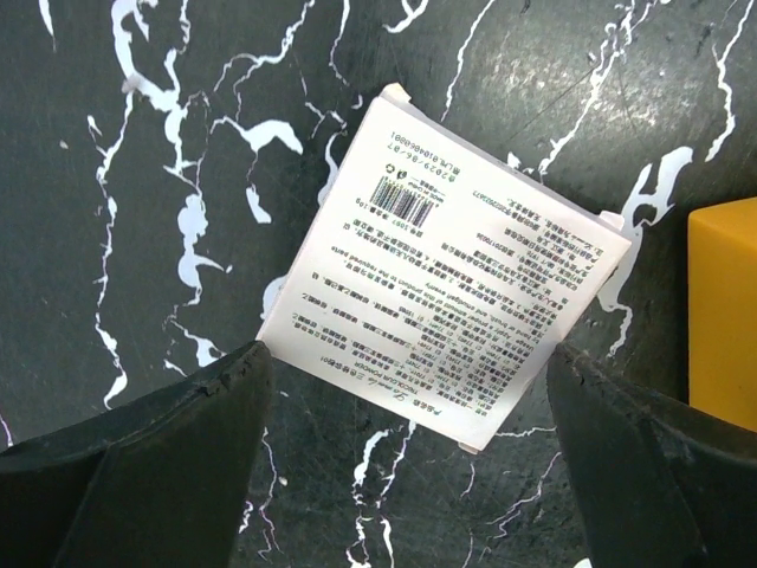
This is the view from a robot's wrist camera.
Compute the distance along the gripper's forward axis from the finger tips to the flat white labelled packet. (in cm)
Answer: 0.9 centimetres.
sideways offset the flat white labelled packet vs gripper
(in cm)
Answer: 1.0 centimetres right.
